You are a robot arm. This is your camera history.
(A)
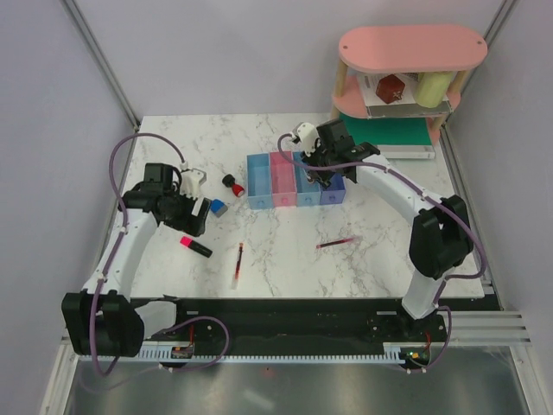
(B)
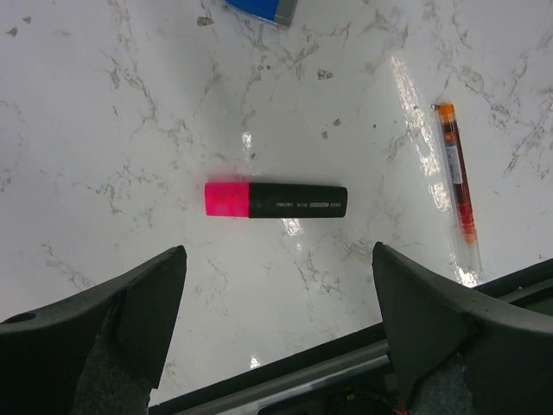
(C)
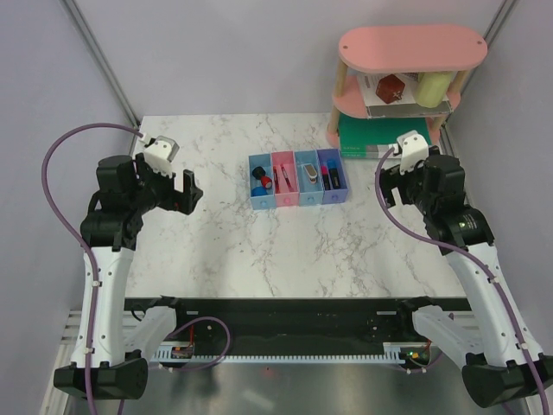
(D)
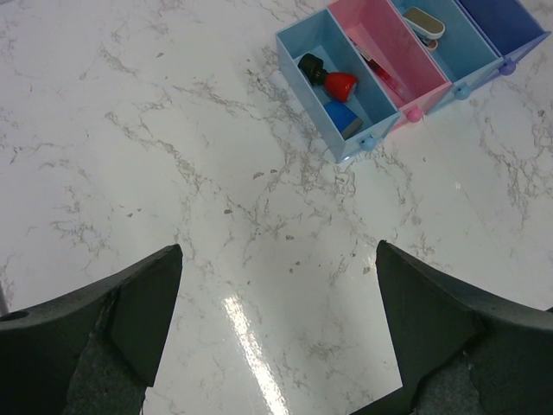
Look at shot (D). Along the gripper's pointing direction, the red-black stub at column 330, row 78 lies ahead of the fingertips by 321 mm.
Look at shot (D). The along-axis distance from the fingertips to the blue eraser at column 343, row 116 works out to 288 mm.
